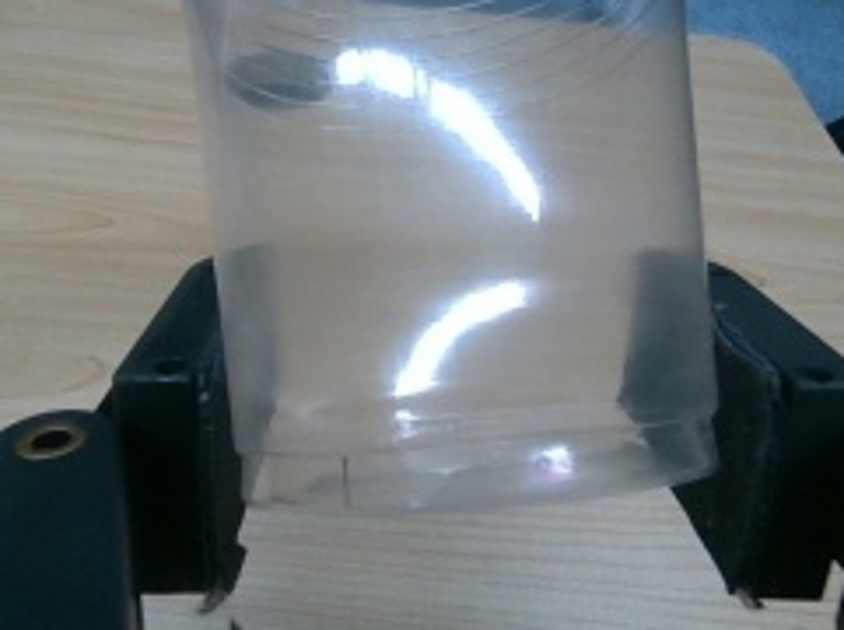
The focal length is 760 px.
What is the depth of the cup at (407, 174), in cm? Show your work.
Actual size ≈ 4.8 cm
Endpoints: (213, 190), (694, 151)
Size in pixels = √((694 - 213)² + (190 - 151)²) = 483 px
Depth = focal length · actual size / size in pixels = 760 · 4.8 / 483 = 7.6 cm
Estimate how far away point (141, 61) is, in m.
0.344
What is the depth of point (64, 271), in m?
0.248
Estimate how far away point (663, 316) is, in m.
0.074
